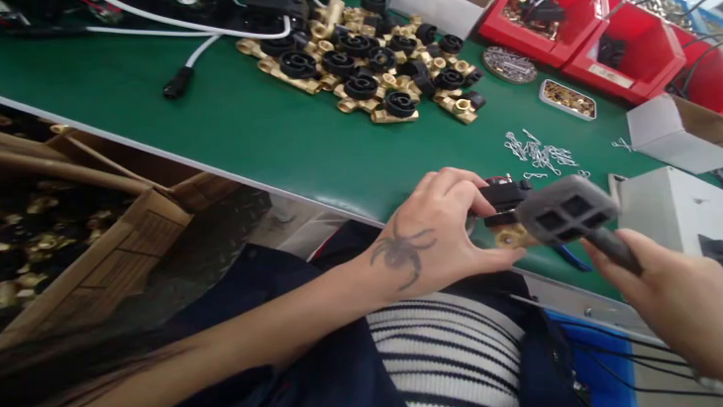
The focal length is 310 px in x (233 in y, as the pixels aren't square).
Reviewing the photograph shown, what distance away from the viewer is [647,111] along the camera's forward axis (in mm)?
393

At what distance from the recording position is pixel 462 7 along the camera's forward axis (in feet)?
1.173

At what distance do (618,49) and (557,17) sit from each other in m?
0.193

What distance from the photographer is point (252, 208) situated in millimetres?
830

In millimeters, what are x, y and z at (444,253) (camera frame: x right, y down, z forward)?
(55, 43, 210)

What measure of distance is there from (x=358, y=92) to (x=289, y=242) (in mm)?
357

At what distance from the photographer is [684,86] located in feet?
1.478

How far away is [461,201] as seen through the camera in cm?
21.6

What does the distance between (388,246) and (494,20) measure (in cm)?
46.2

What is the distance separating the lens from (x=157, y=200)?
0.545m

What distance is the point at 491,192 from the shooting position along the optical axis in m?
0.251

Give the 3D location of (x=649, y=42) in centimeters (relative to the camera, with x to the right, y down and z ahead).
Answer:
(53.3, -39.3, 41.9)

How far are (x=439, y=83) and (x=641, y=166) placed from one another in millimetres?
355

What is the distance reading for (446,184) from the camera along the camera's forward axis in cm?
23.0

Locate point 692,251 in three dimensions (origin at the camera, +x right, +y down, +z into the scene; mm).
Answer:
(316, 67, 257)

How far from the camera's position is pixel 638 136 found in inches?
15.77

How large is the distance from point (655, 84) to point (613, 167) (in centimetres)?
22.6
